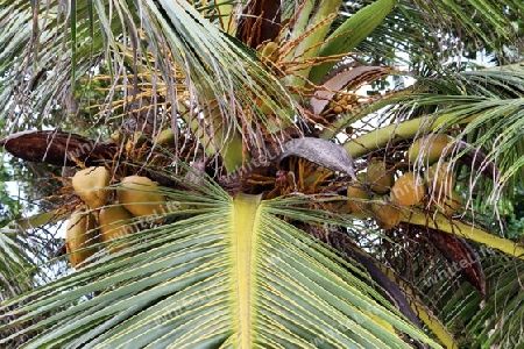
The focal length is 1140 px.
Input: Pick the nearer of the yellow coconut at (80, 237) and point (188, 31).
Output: Point (188, 31).
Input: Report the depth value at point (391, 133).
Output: 16.5 ft.
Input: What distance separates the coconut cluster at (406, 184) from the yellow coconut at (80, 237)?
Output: 4.5 ft.
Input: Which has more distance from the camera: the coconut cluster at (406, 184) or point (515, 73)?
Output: Point (515, 73).
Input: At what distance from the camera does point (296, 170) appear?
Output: 16.2 ft.
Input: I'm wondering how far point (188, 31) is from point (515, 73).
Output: 7.5 ft.
